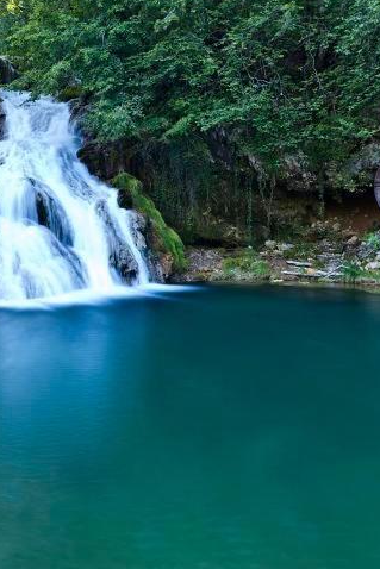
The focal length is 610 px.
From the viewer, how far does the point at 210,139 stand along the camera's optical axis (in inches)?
588

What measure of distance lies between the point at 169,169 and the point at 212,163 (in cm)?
108

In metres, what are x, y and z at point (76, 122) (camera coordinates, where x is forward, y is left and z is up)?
(15.87, 3.04, 4.38)

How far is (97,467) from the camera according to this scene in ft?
14.8

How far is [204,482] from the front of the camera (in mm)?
4289

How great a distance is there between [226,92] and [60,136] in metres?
4.65

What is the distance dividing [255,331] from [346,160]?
272 inches

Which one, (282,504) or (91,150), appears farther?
(91,150)

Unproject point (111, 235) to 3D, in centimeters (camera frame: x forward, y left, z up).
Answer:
(1254, 163, 104)

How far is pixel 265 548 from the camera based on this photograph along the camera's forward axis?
351 centimetres

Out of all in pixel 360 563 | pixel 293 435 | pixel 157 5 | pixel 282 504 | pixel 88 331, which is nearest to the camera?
pixel 360 563

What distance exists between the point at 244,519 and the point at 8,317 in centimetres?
657

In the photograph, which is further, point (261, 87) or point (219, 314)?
point (261, 87)

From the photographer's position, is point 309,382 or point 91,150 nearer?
point 309,382

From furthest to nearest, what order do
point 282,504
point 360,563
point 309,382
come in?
1. point 309,382
2. point 282,504
3. point 360,563

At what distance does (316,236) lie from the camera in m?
15.0

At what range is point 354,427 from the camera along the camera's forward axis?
5.37 metres

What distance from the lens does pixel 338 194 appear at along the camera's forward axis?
1504 cm

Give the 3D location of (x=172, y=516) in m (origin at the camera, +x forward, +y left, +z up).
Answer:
(3.83, 0.11, -1.36)

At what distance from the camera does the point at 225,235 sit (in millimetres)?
15025

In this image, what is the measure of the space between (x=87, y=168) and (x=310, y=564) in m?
12.5

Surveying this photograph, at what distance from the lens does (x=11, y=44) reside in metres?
16.7

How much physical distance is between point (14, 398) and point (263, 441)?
245cm
